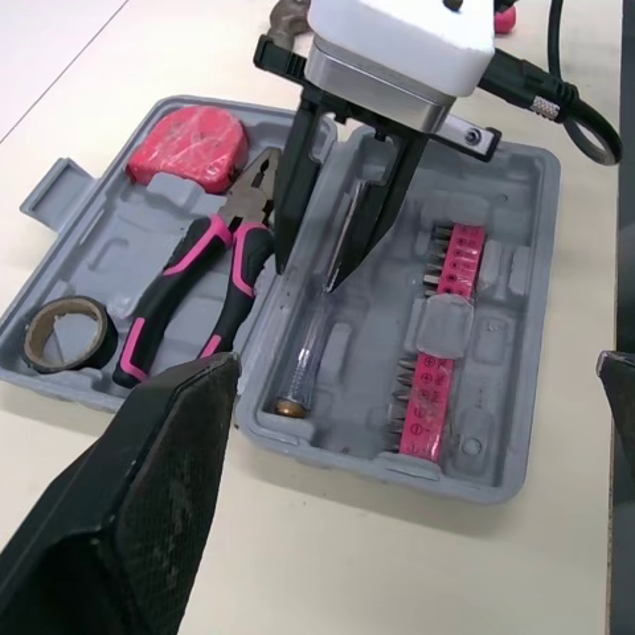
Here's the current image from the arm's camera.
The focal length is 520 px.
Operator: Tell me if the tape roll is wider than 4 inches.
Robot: Nope.
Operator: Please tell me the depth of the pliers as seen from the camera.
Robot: Approx. 11 inches.
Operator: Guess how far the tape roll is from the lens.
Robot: Approx. 9 inches.
